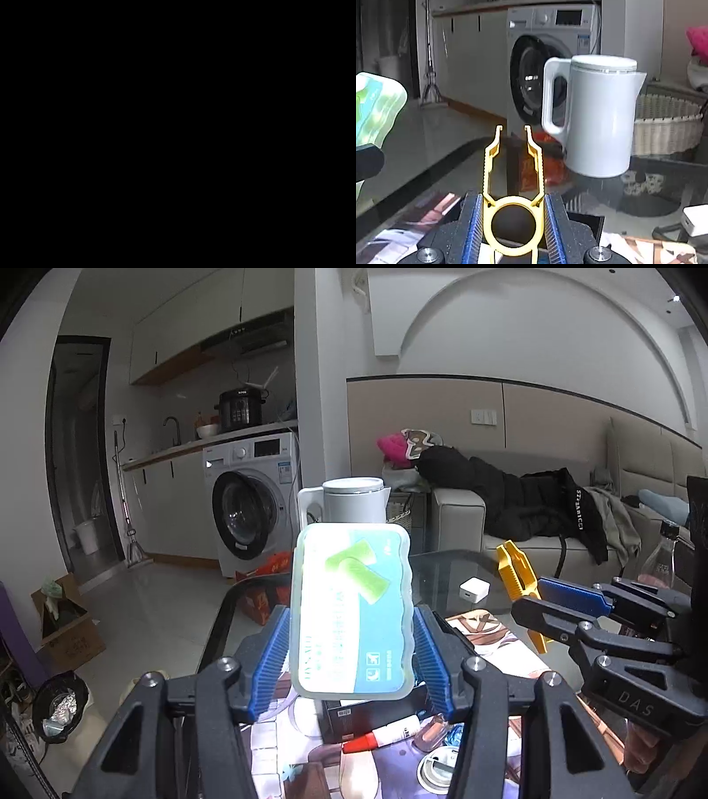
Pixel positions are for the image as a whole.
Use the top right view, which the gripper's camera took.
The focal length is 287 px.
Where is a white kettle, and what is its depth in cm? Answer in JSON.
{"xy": [597, 114], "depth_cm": 51.9}
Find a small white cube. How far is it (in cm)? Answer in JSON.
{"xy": [701, 219], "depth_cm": 36.0}
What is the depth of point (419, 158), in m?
1.628
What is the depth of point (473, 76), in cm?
223.2
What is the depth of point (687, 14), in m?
1.324
